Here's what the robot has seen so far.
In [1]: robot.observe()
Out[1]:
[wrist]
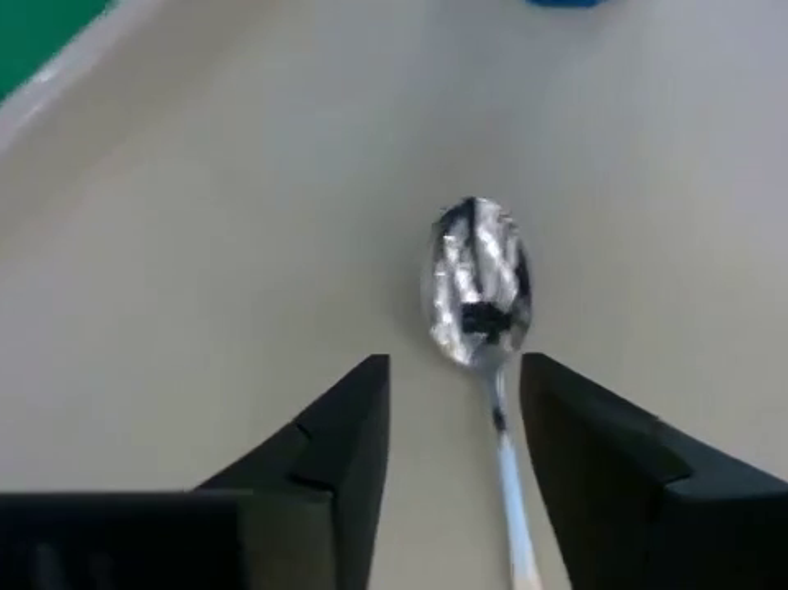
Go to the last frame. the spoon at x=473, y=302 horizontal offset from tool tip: Right: 0.6cm.
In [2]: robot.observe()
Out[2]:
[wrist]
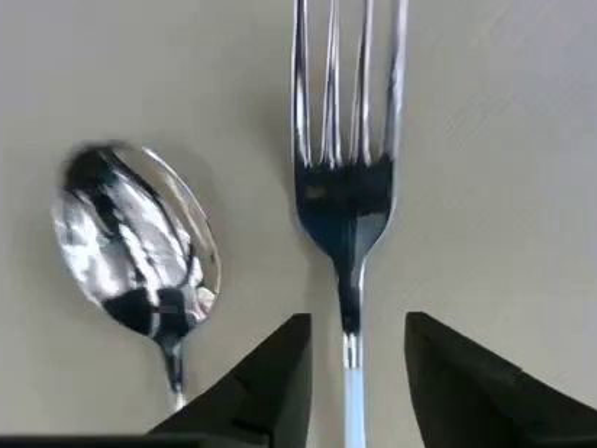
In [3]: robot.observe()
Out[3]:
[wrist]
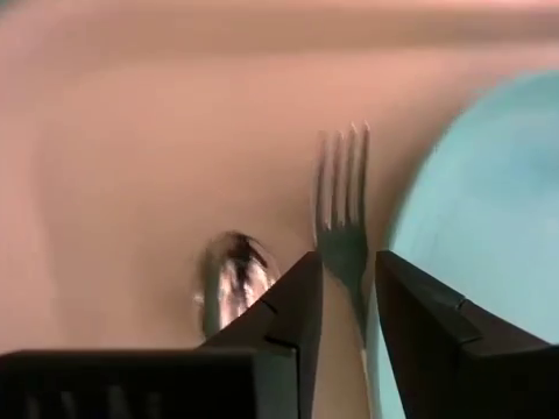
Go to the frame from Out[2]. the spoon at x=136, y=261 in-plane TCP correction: Left: 5.3cm and up: 1.8cm.
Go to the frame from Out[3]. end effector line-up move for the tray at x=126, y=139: Left: 8.0cm and up: 3.2cm.
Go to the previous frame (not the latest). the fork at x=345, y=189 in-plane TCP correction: Left: 0.6cm and up: 3.2cm.
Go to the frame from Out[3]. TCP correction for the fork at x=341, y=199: Left: 0.2cm and up: 0.2cm.
